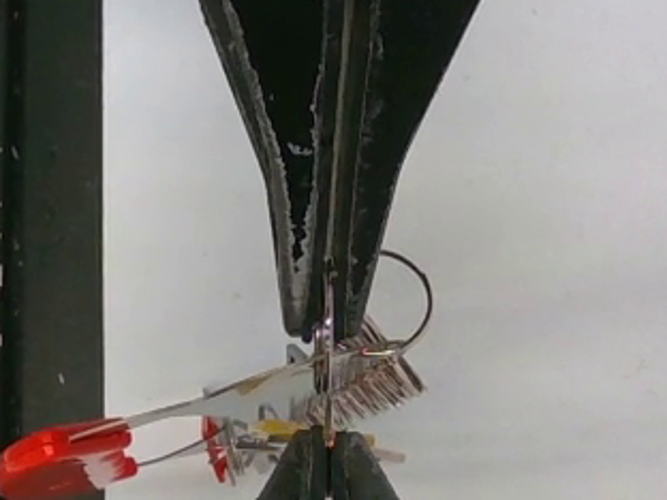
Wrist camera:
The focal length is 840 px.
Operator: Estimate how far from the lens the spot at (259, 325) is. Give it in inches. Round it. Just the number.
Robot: 15
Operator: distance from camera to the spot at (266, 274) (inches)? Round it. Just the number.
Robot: 15
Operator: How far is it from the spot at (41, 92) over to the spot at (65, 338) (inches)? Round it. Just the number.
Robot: 4
